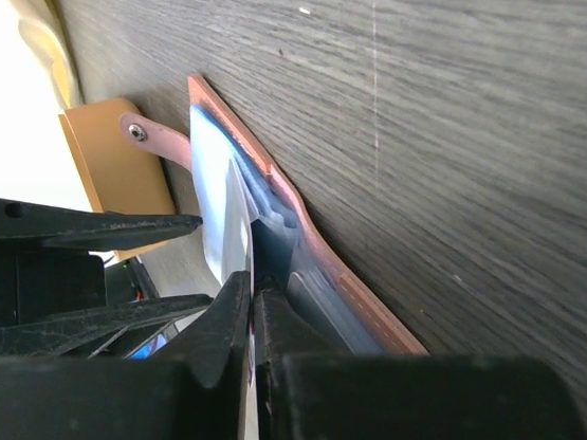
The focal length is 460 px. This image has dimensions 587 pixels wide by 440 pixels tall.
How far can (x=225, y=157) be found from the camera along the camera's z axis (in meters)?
0.159

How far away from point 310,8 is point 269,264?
0.251ft

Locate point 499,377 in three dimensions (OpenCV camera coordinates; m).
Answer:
(0.015, 0.012, 0.034)

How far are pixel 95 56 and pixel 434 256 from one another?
14.32 inches

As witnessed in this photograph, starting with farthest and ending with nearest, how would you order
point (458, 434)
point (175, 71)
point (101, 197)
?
point (101, 197) → point (175, 71) → point (458, 434)

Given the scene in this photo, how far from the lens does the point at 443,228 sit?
0.281 feet

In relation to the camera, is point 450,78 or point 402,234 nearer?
point 450,78

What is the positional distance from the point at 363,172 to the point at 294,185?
3.4cm

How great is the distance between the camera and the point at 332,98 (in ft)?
0.334

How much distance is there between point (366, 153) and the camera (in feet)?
0.321

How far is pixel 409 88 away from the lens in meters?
0.081

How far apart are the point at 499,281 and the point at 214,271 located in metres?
0.163

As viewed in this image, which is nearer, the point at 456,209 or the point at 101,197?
the point at 456,209

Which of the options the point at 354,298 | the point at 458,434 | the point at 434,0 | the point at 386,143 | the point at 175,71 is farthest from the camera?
the point at 175,71

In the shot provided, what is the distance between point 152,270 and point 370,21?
0.482m

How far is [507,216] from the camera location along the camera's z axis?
0.073 metres

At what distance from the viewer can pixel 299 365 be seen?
0.034 meters

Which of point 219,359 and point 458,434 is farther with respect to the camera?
point 219,359

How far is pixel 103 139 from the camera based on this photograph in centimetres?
24.6

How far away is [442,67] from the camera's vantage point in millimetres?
73

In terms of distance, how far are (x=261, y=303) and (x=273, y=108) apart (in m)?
0.054

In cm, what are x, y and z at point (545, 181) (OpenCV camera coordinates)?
(3.5, -0.5, 6.5)

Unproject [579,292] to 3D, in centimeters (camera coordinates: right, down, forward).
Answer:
(4.0, 1.0, 6.7)
